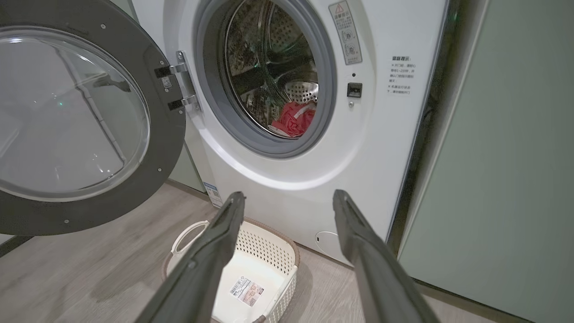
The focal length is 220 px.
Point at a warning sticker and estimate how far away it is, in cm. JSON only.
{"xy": [245, 290], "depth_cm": 57.1}
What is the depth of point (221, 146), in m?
0.606
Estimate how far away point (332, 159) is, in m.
0.436
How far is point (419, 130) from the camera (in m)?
0.317
